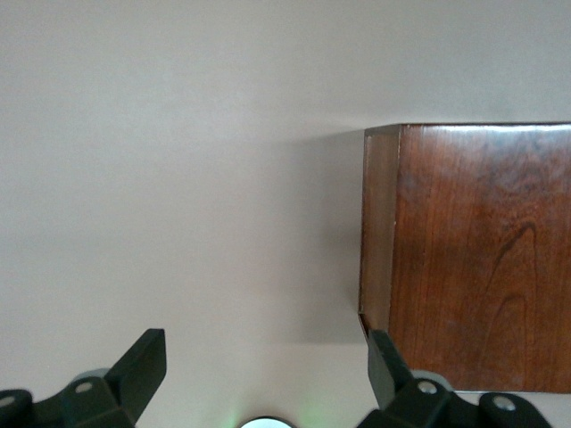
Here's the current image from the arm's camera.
Query: Locate the box and estimate the distance from the camera (inches). It may not be in the frame, in which case answer "missing".
Result: <483, 258>, 16.3 inches
Query: What distance separates pixel <259, 306> from pixel <113, 99>, in inches?
Result: ~17.8 inches
